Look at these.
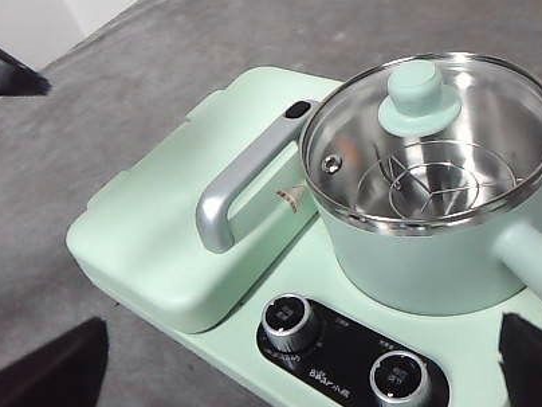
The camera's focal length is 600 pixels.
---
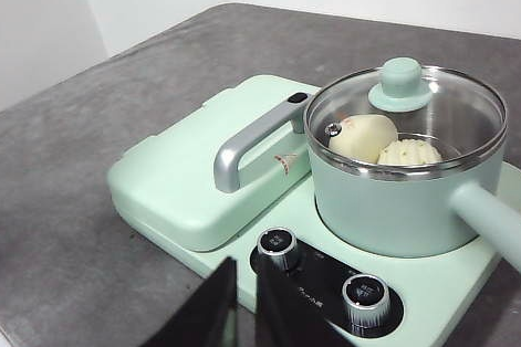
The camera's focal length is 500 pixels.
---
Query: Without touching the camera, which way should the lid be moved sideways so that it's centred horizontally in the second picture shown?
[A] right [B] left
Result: [B]
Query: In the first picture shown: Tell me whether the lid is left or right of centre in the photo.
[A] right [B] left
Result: [A]
